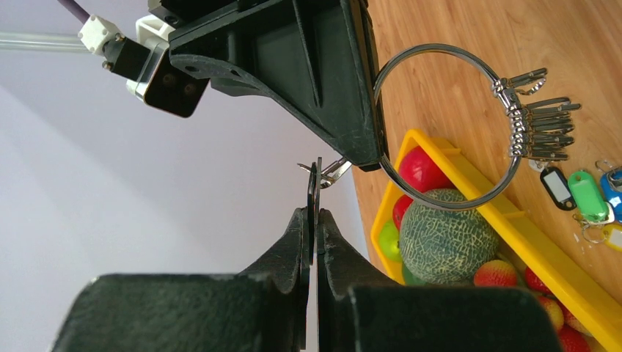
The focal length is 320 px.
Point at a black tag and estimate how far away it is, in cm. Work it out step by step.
Location: (554, 180)
Edge pixels: (546, 167), (571, 210)
Size in pixels = √((571 - 546)² + (210 - 167)²) = 50 px
Real size ≈ 4.8 cm
Depth = focal length · real size / size in pixels = 320 · 4.8 / 50 = 30.7 cm
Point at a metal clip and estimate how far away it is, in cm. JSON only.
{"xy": [339, 166], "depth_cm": 15.0}
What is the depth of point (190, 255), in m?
0.697
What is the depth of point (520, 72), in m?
0.358
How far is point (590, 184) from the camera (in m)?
0.289
